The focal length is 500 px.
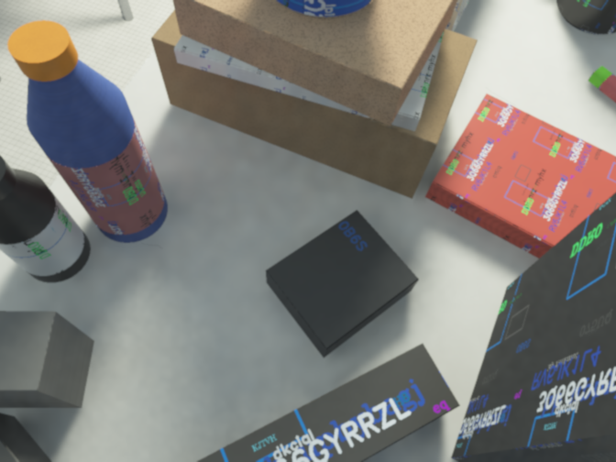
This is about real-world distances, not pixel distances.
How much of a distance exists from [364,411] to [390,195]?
0.191 m

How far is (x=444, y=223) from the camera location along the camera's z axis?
431mm

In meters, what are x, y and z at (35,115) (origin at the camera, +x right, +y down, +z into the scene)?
(-0.153, -0.065, 0.287)

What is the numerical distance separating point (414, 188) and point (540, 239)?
0.354ft

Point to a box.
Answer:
[340,281]

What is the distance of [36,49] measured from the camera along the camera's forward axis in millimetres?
258

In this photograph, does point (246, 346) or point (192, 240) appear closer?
point (246, 346)

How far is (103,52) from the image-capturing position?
1353 millimetres

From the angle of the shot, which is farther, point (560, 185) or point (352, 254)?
point (560, 185)

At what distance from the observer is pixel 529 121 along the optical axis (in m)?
0.454

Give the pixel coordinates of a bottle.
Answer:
[20, 216]

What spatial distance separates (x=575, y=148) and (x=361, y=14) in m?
0.233

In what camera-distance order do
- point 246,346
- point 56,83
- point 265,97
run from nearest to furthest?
point 56,83, point 246,346, point 265,97

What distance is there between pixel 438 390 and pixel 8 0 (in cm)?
161.1

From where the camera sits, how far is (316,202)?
1.424ft

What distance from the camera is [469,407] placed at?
14.06 inches

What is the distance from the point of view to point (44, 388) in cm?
29.6

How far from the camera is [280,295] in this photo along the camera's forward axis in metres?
0.379

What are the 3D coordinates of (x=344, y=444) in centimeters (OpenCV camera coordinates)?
(2.3, 13.3, 31.4)
